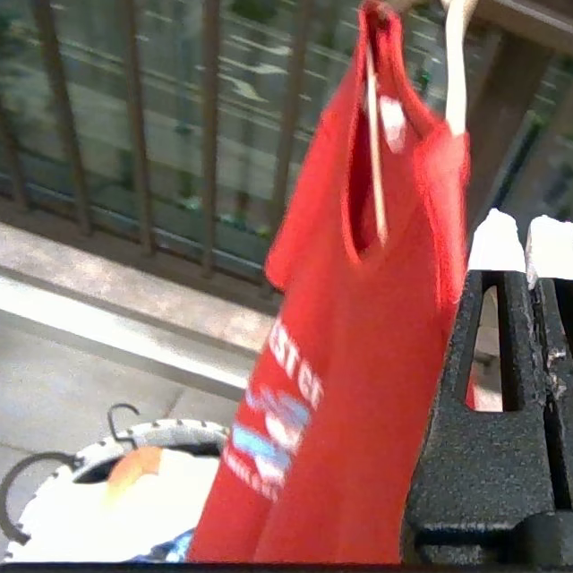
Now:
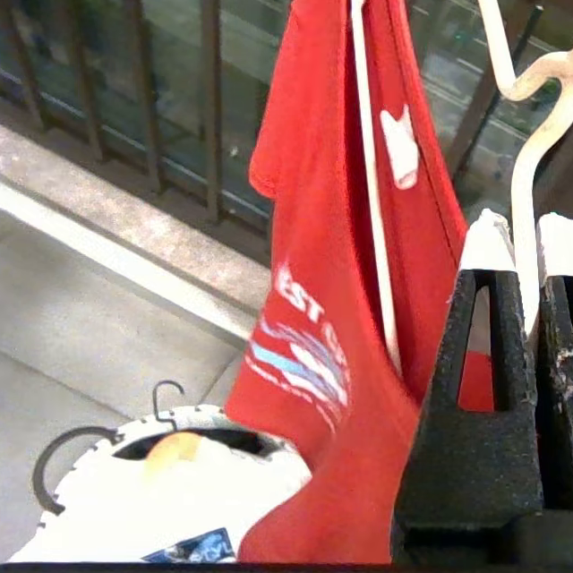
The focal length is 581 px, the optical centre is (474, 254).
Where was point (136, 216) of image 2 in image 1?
[67, 261]
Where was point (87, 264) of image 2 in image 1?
[15, 323]
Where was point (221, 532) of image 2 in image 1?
[191, 532]
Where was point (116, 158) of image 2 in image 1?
[40, 210]
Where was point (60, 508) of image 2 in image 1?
[25, 538]
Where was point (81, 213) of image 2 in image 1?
[10, 265]
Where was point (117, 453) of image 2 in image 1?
[78, 479]
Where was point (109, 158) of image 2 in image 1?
[33, 211]
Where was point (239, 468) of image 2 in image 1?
[204, 472]
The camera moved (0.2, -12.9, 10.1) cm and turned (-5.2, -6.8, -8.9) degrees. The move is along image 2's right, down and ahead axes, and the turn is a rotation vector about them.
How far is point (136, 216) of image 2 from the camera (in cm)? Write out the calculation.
In image 1: (67, 261)
Lens distortion: too large to triangulate
Depth ~ 109.5 cm
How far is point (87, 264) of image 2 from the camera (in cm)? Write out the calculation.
In image 1: (15, 323)
Lens distortion: too large to triangulate
Depth ~ 121.3 cm
